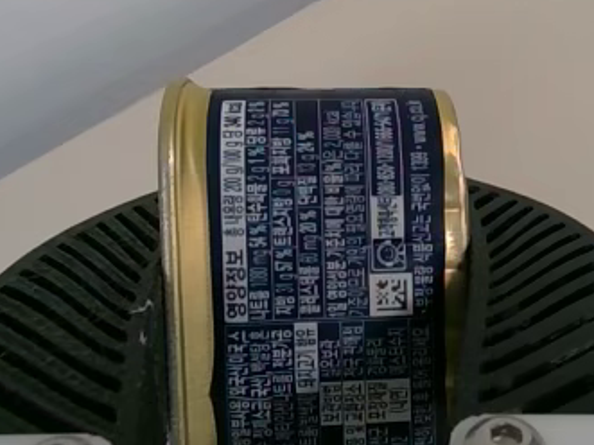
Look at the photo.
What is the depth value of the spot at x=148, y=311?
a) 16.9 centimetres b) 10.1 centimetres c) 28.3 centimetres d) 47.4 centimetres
b

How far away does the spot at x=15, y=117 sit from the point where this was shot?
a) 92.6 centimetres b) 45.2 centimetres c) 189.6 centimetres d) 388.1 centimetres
b

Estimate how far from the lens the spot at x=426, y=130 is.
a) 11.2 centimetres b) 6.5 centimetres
a

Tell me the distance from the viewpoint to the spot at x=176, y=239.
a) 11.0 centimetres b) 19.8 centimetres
a

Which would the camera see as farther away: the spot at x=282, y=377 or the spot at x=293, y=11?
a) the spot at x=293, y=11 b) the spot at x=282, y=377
a

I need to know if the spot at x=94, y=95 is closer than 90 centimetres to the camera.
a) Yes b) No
a

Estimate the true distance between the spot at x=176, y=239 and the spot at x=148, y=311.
1.3 centimetres

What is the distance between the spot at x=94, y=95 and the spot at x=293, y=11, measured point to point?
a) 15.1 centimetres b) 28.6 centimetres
a

